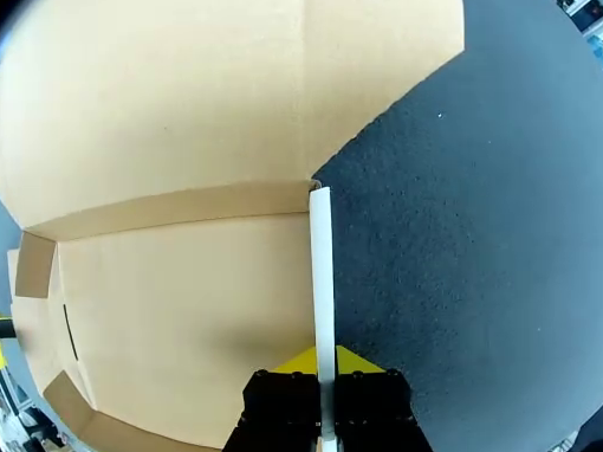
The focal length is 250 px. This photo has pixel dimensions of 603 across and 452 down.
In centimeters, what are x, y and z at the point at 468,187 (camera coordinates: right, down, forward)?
(8.0, -2.1, 10.0)

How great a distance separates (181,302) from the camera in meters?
0.100

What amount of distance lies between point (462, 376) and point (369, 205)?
0.104 metres

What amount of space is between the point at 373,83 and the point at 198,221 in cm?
10.6

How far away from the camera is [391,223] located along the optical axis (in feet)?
0.334

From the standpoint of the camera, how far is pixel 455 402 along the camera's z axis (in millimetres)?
92

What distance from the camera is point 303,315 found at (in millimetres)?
98

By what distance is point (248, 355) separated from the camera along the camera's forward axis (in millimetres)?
97

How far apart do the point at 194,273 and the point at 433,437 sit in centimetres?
16.1

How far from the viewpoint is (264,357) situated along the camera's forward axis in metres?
0.097

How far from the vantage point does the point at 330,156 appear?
0.106 meters

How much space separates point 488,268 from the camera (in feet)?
0.316

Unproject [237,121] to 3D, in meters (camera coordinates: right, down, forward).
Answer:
(-0.032, -0.051, 0.111)

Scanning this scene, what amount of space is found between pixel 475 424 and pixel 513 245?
115 mm

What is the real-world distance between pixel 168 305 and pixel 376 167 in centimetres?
11.4

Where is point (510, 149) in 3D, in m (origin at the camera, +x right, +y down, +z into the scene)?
(0.115, -0.048, 0.099)

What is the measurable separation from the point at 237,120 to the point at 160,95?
0.204ft

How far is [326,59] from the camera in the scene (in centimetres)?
11.0
